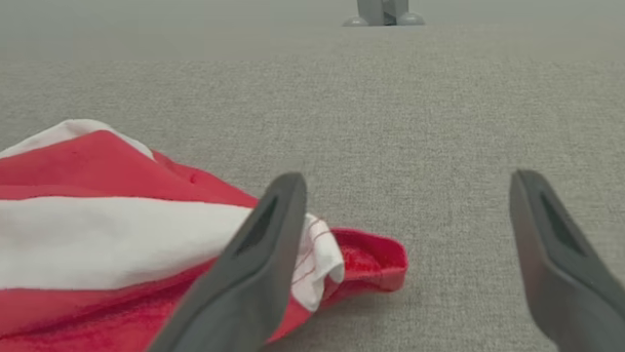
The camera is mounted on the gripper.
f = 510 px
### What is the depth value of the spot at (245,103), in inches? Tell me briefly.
It's roughly 12.6 in from the lens.

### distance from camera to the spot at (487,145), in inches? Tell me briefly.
Maybe 10.2 in.

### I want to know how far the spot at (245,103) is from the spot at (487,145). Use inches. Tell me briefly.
My estimate is 5.9 in.

